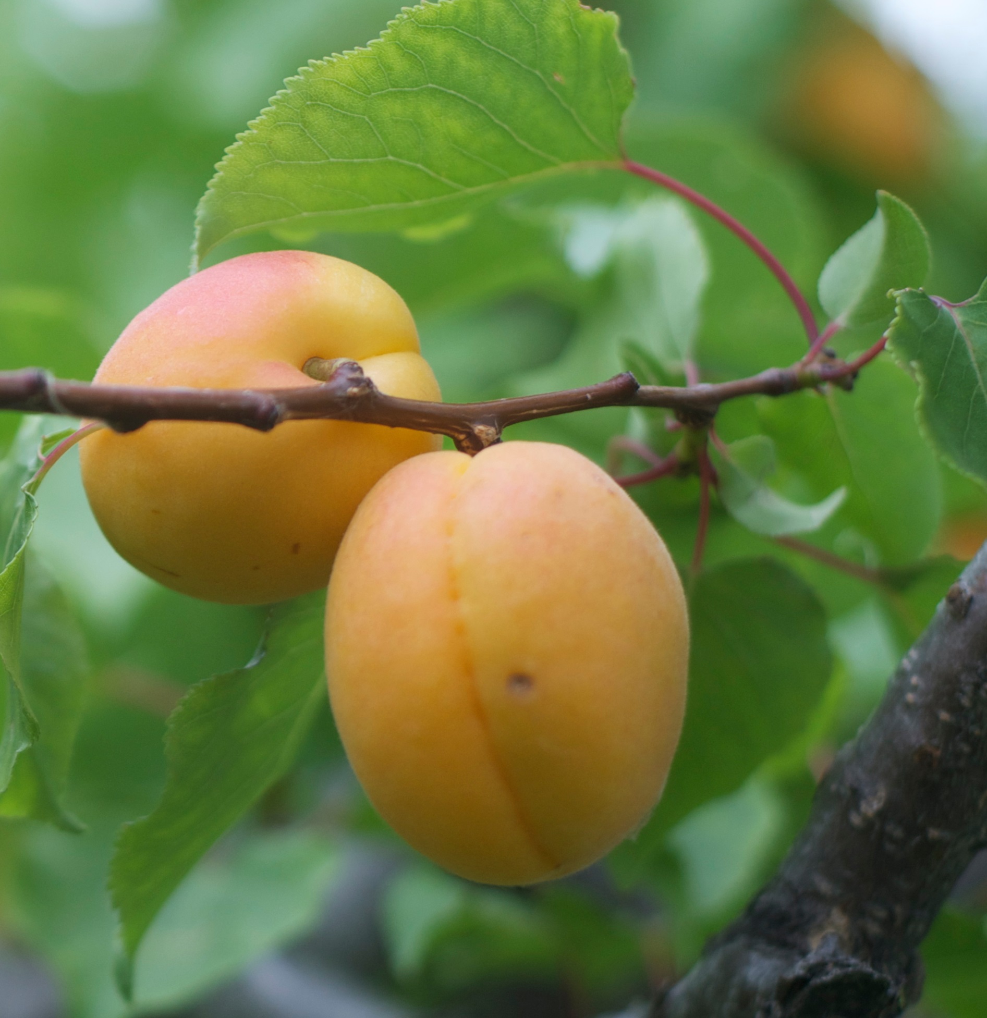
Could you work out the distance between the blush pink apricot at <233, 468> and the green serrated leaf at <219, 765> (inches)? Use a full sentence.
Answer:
The actual distance between the blush pink apricot at <233, 468> and the green serrated leaf at <219, 765> is close to 1.9 inches.
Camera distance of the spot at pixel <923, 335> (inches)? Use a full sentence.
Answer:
The spot at pixel <923, 335> lies at roughly 7.5 inches from the camera.
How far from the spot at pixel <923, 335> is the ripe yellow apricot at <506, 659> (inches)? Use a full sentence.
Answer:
In the real scene, the ripe yellow apricot at <506, 659> and the spot at pixel <923, 335> are separated by 2.6 inches, point to point.
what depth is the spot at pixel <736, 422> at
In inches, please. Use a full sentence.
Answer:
The camera sees the spot at pixel <736, 422> at a depth of 10.3 inches.
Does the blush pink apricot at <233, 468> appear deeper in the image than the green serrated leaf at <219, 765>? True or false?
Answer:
false
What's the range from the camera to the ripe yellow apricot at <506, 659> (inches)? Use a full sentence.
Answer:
The ripe yellow apricot at <506, 659> appears at a camera distance of 6.8 inches.
